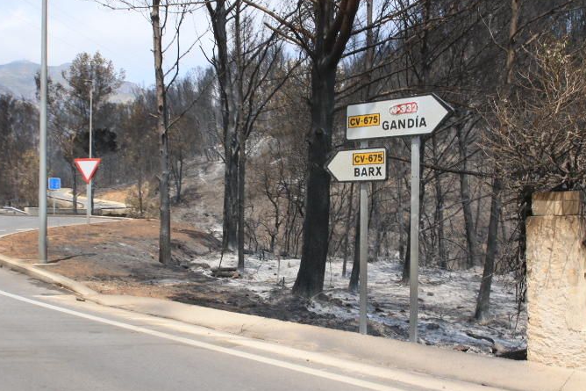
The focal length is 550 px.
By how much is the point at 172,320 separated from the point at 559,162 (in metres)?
5.56

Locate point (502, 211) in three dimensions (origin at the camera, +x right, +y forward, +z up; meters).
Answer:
(4.13, 10.93, -0.31)

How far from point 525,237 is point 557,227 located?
0.79 metres

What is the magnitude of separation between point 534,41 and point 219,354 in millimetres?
11768

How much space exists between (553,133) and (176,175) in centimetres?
5603

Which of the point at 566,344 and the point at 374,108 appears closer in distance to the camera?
the point at 566,344

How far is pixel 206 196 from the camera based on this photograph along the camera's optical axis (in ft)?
205

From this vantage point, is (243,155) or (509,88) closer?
(509,88)

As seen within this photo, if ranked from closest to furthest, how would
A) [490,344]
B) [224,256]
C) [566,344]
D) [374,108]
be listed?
[566,344]
[374,108]
[490,344]
[224,256]

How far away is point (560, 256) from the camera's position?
16.9 feet

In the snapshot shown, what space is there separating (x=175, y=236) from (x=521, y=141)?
20.7 metres

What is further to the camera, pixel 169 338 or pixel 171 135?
pixel 171 135

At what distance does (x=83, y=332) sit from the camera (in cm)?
704

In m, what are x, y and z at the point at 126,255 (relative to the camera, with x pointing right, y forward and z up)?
(-5.31, 17.67, -1.91)

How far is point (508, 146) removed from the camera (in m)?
5.59

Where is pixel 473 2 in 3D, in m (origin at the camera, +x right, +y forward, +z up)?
(4.22, 12.99, 4.52)

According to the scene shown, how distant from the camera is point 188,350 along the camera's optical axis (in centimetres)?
630

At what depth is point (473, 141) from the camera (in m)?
21.1

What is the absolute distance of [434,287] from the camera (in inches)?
748

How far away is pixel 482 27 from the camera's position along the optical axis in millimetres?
17665

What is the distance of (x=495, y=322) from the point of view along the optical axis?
45.6 ft

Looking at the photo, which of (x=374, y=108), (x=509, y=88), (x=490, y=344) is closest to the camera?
(x=374, y=108)

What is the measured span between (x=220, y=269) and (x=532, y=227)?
13.4m
